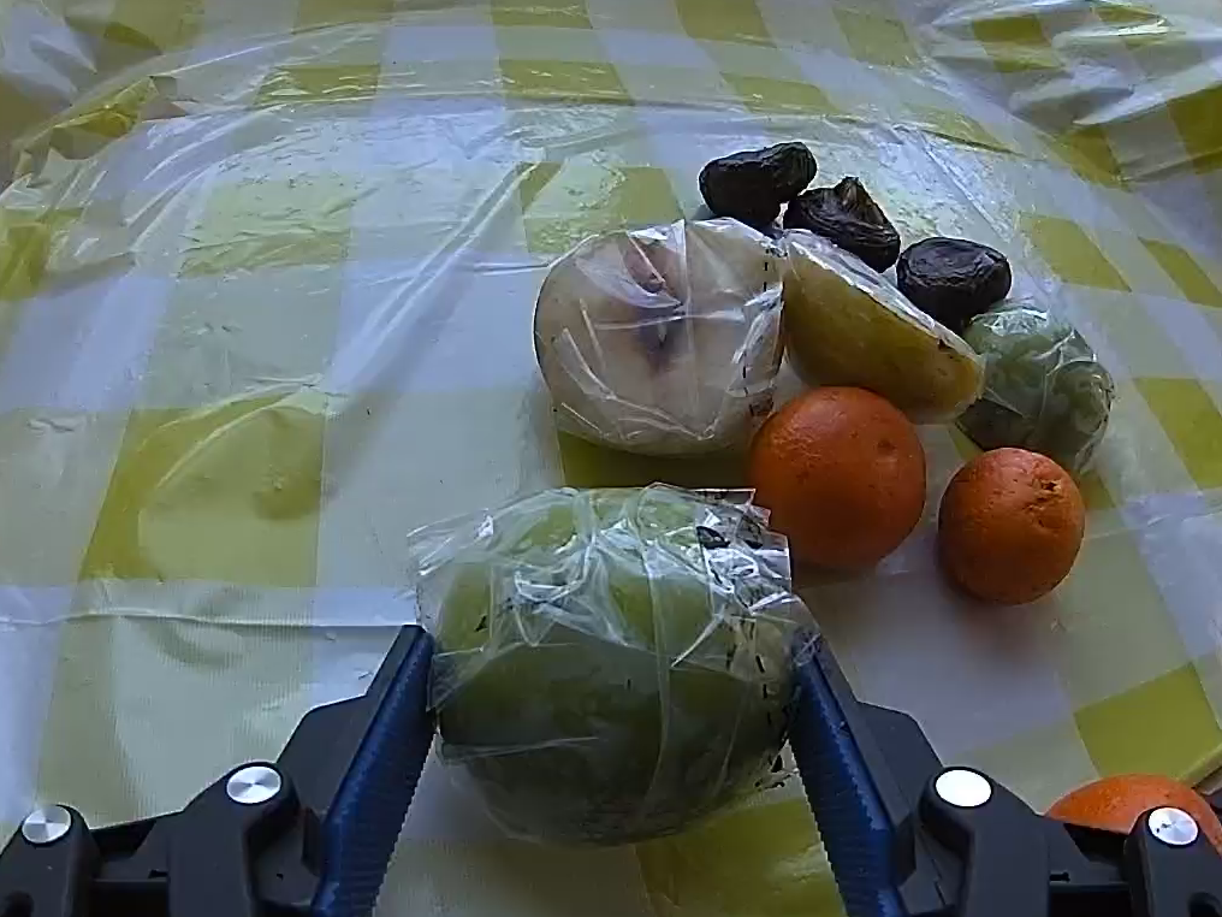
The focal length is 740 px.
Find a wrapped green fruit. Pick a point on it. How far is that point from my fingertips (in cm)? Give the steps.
Where the fingertips would meet: pixel (611, 655), depth ≈ 13.1 cm
Wrapped green fruit: pixel (615, 666), depth ≈ 9.4 cm
Ahead = object depth - fingertip depth = 9.4 - 13.1 = -3.7 cm
Right of the fingertips ≈ 0.1 cm
Down from the fingertips ≈ -0.8 cm
Total distance = √(ahead² + right² + down²) = √((-3.7)² + 0.1² + (-0.8)²) = 3.8 cm
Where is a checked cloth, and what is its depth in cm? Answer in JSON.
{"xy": [126, 333], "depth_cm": 18.2}
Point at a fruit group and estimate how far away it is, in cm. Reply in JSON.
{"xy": [800, 347], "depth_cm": 16.6}
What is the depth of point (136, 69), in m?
0.289
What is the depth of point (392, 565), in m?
0.154
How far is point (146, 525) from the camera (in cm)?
14.5
